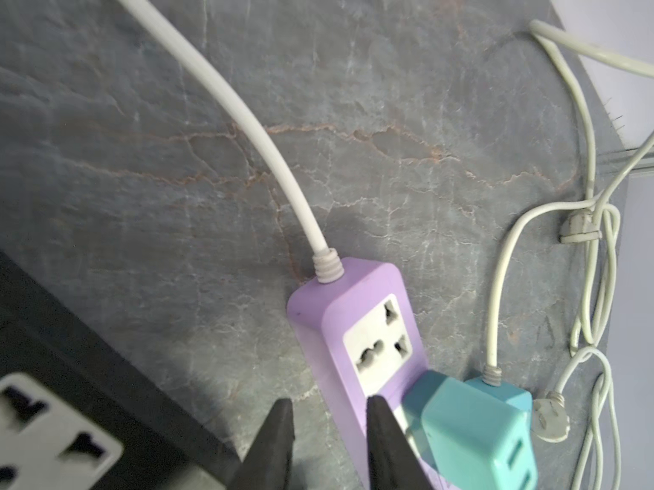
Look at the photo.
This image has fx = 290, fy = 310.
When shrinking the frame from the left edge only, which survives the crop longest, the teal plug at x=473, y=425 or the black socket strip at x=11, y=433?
the teal plug
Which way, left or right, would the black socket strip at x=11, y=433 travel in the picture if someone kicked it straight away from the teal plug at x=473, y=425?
left
